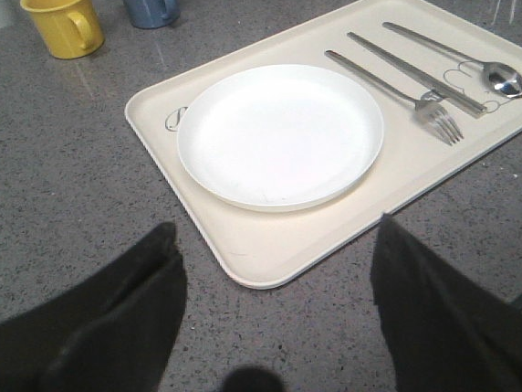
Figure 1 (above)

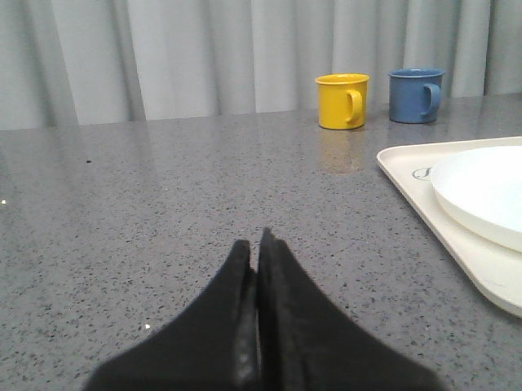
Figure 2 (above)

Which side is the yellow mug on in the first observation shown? left
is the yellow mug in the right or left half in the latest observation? right
